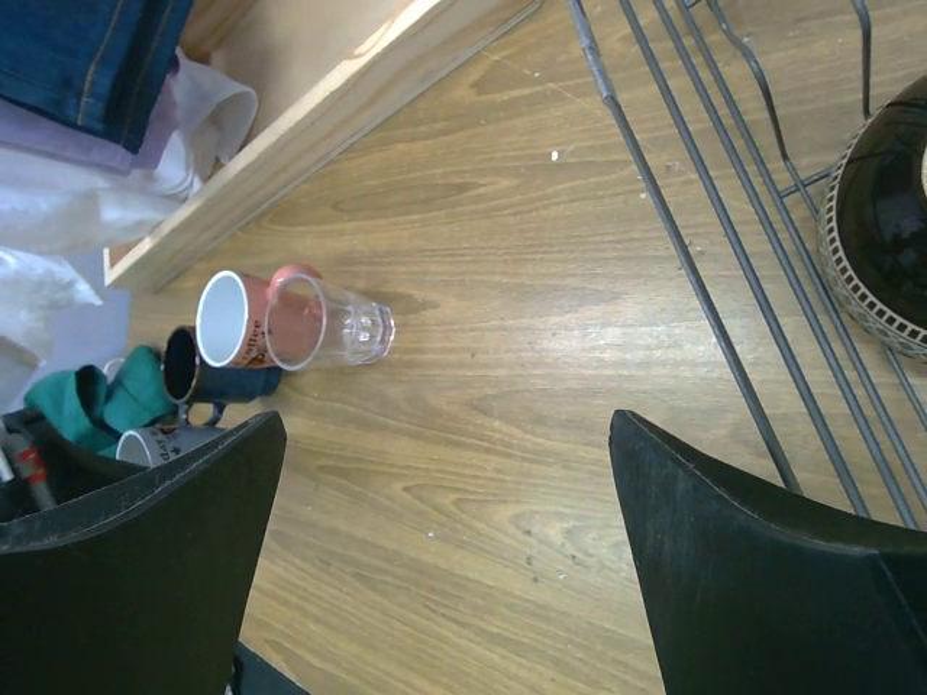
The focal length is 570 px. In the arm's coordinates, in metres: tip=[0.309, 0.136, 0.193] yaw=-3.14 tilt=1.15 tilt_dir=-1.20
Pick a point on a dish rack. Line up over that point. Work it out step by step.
Dish rack: at (895, 448)
Going straight down, the gripper lands at: (680, 427)
Offset right in the picture ≈ 0.086 m
Offset up in the picture ≈ -0.010 m
Picture right, in the arm's axes = (cos(yaw), sin(yaw)) = (cos(-3.14), sin(-3.14)) = (-1.000, -0.002)
Picture up, in the arm's axes = (-sin(yaw), cos(yaw)) = (0.002, -1.000)
Move = offset right × picture right + offset up × picture up = 0.086 × (-1.000, -0.002) + (-0.010) × (0.002, -1.000) = (-0.086, 0.010) m
Goal = tip + move = (0.309, 0.136) + (-0.086, 0.010) = (0.223, 0.146) m
Distance to move = √((-0.086)² + 0.010²) = 0.087 m
Lined up before the move (within 0.02 m)? 0.087 ≥ 0.02, so no
